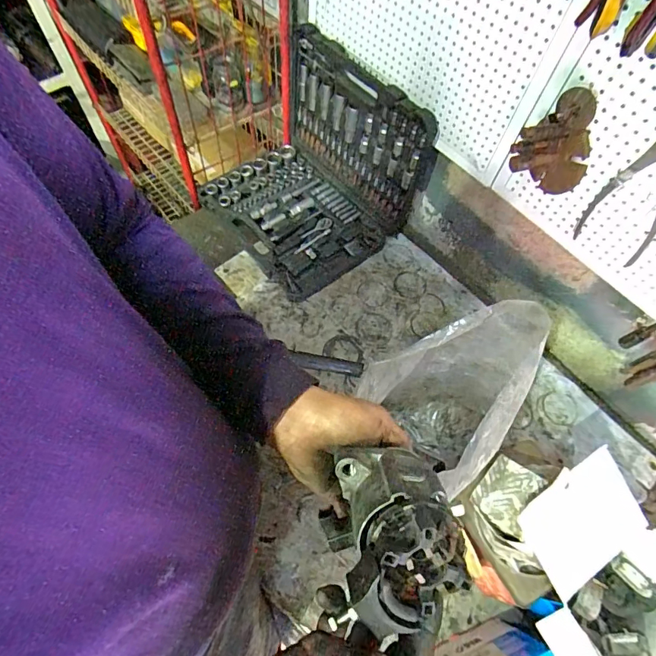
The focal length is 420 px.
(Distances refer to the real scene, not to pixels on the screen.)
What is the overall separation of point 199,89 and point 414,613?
1.11 metres

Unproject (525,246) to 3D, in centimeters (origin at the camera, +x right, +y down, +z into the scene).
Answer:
(37.6, -15.6, 81.0)

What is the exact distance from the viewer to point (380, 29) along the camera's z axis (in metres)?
0.74

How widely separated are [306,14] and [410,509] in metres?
0.99

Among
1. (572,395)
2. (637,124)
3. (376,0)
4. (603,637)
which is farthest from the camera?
(572,395)

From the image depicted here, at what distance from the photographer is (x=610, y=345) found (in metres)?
0.78

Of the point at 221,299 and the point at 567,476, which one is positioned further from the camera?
the point at 567,476

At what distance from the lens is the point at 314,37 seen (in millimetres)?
845

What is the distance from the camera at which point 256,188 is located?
996 mm

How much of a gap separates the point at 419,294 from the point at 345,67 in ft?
1.56

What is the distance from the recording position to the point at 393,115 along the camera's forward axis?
2.581ft

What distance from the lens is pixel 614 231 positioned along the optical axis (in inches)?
24.24

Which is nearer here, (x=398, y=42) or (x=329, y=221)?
(x=398, y=42)

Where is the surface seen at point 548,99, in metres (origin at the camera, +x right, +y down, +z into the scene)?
(0.306, -0.317, 0.590)

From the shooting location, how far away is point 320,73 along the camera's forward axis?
0.88 meters

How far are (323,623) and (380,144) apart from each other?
0.81m

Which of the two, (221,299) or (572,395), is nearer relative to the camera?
(221,299)

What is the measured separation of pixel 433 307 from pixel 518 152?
1.264 feet

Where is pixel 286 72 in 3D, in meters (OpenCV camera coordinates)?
(-0.096, -0.595, 0.989)

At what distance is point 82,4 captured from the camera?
1106 millimetres

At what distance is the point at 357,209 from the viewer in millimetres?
985

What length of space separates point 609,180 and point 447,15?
33.7 cm

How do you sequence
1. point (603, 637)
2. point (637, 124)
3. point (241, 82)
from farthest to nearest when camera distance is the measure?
point (241, 82), point (603, 637), point (637, 124)
